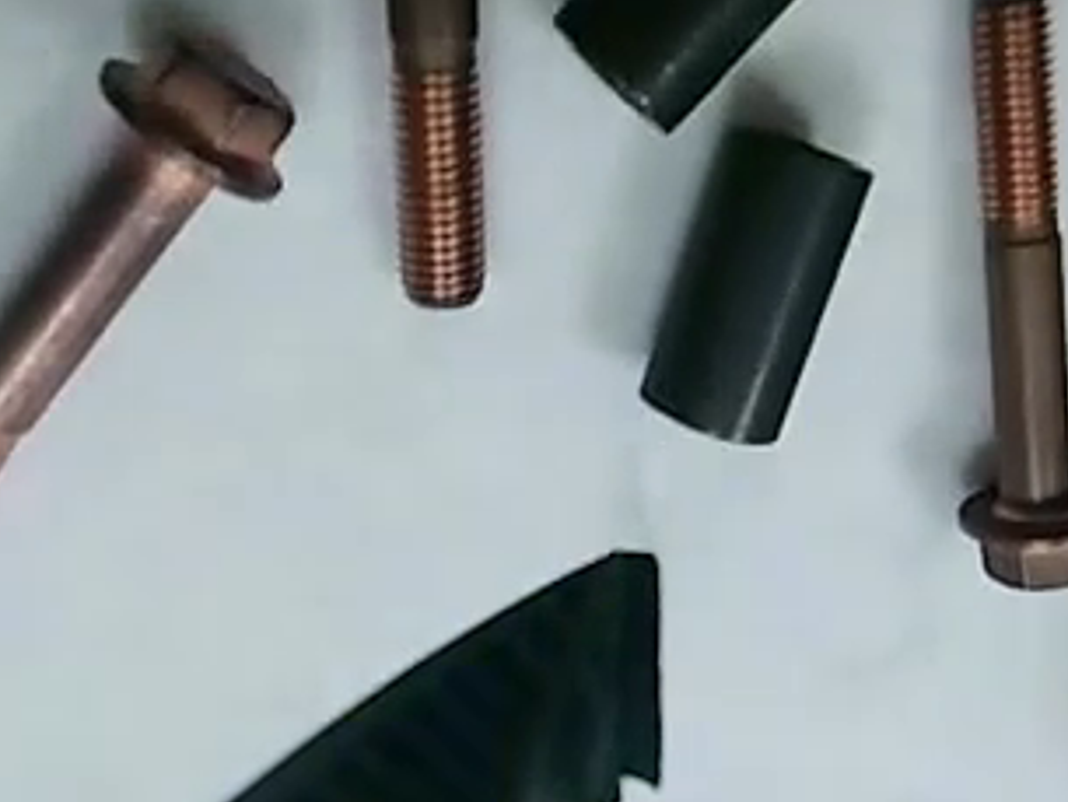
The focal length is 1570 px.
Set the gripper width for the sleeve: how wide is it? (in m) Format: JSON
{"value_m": 0.017}
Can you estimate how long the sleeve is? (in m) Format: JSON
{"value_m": 0.035}
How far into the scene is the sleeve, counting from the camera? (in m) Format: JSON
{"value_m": 0.177}
